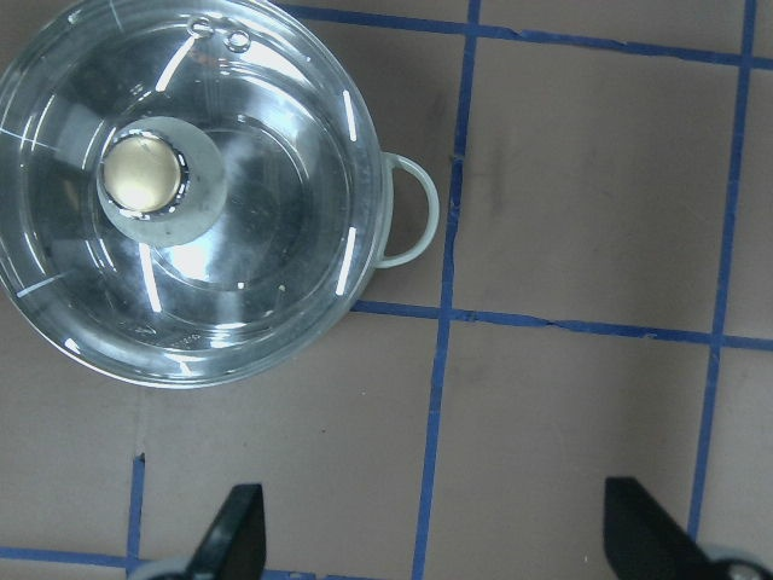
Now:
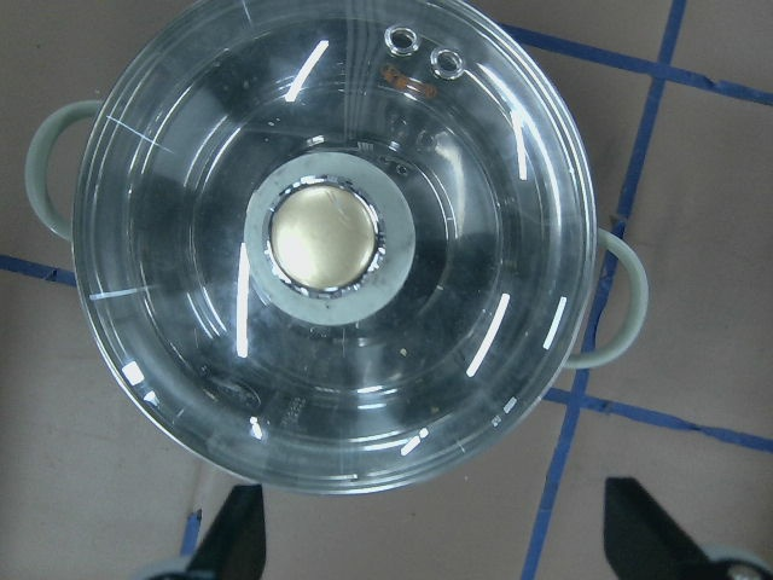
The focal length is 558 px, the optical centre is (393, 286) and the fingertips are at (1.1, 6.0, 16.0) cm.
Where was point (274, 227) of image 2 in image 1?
[105, 173]
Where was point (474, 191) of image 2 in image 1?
[310, 141]
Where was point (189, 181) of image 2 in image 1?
[85, 165]
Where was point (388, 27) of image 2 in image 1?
[187, 20]
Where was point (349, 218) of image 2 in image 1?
[157, 157]
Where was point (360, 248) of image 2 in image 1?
[170, 178]
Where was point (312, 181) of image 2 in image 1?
[126, 135]
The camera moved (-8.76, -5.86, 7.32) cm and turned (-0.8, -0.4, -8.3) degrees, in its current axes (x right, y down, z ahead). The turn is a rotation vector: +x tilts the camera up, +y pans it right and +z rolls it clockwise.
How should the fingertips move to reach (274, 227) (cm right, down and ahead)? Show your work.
In image 1: (105, 173)
Lens distortion: small
With the camera's turn undone = (105, 173) rotated by (0.8, 0.4, 8.3) degrees = (129, 125)
Shift in x = 129 - 274 = -145 px
Pixels from centre = 129 - 393 = -264 px
Depth = (focal length · move right - pixels from centre · move ahead) / shift = (558 · (-8.76) - (-264) · 7.32) / (-145) = (-4888.08 - (-1932.48)) / (-145) = -2955.6 / (-145) = 20.4 cm
Right of the camera = (x - centre x) · depth / focal length = (274 - 393) · 20.4 / 558 = -4.4 cm
Down from the camera = (y - centre y) · depth / focal length = (227 - 286) · 20.4 / 558 = -2.2 cm
Offset = (right, down, depth) - fingertips = (-4.4, -2.2, 20.4) - (1.1, 6.0, 16.0) = (-5.5, -8.2, 4.4) cm
Between the fingers? no
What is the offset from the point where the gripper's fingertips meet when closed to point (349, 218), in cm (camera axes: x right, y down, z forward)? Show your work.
In image 1: (157, 157)
Lens distortion: small
With the camera's turn undone = (157, 157) rotated by (0.8, 0.4, 8.3) degrees = (182, 117)
Shift in x = 182 - 349 = -167 px
Pixels from centre = 182 - 393 = -211 px
Depth = (focal length · move right - pixels from centre · move ahead) / shift = (558 · (-8.76) - (-211) · 7.32) / (-167) = (-4888.08 - (-1544.52)) / (-167) = -3343.56 / (-167) = 20.0 cm
Right of the camera = (x - centre x) · depth / focal length = (349 - 393) · 20.0 / 558 = -1.6 cm
Down from the camera = (y - centre y) · depth / focal length = (218 - 286) · 20.0 / 558 = -2.4 cm
Offset = (right, down, depth) - fingertips = (-1.6, -2.4, 20.0) - (1.1, 6.0, 16.0) = (-2.7, -8.4, 4.0) cm
Between the fingers? no
